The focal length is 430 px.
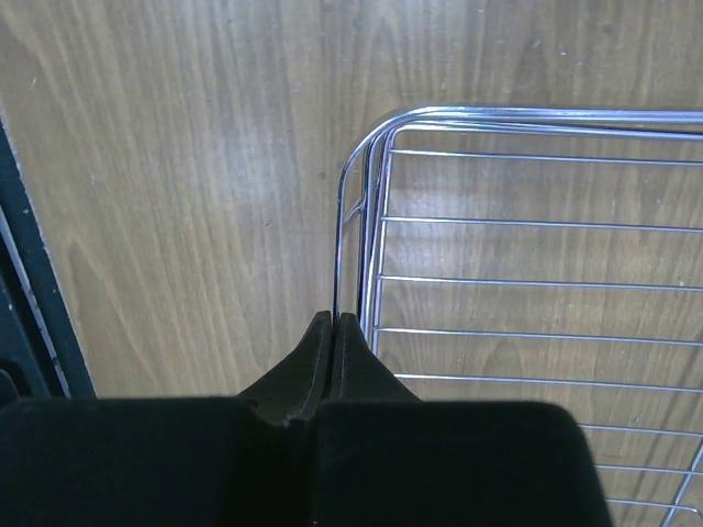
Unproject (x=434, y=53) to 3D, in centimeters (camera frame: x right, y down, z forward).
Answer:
(3.6, -9.5, 19.1)

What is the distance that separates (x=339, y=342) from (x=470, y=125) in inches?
5.39

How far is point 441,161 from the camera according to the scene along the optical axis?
211mm

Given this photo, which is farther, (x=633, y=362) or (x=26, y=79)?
(x=633, y=362)

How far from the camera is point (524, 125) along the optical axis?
20.3 cm

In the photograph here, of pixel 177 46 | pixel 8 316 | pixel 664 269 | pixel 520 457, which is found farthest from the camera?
pixel 8 316

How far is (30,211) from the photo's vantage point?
8.99 inches

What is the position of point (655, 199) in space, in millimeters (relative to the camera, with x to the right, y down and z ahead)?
(152, -34, 216)

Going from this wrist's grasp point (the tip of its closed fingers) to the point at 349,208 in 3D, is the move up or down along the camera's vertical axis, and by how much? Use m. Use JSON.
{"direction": "up", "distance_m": 0.049}

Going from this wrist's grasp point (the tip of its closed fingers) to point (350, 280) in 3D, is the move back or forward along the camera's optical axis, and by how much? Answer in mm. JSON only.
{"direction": "forward", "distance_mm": 90}

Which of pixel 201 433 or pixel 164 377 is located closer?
pixel 201 433

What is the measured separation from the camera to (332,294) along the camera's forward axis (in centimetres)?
24.3

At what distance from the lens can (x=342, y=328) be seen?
12.6 cm

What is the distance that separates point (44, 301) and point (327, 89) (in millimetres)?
206

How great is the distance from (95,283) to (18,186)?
0.205 ft

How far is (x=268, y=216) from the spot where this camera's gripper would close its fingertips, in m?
0.096

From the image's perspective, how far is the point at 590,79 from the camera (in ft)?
0.635

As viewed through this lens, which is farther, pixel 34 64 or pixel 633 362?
pixel 633 362

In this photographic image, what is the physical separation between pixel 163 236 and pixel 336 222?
0.308 ft

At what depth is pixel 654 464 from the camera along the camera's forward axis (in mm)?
293

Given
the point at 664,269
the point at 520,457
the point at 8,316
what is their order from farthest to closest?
the point at 8,316 > the point at 664,269 > the point at 520,457

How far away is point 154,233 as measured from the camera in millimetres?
230

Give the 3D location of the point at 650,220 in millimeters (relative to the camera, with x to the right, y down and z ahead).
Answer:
(153, -24, 220)

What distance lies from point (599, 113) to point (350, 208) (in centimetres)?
12.5

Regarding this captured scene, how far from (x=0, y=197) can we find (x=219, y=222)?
0.383 ft

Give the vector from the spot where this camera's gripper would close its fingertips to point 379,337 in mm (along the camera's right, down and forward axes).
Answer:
(21, 23, 105)

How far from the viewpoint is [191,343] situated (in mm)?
258
